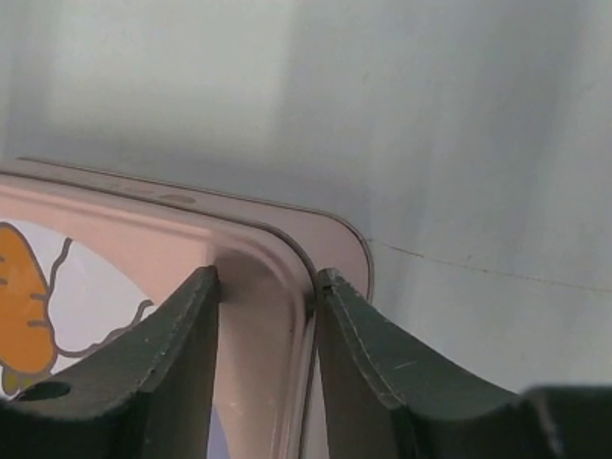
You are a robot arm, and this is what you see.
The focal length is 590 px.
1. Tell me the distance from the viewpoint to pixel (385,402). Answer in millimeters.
About 71 mm
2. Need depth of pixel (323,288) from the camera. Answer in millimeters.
About 133 mm
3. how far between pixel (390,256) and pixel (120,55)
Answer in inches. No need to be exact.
About 5 in
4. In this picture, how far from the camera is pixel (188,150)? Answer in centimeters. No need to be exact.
About 22 cm
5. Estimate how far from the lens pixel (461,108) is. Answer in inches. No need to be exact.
About 7 in
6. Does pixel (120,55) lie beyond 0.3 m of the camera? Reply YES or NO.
NO
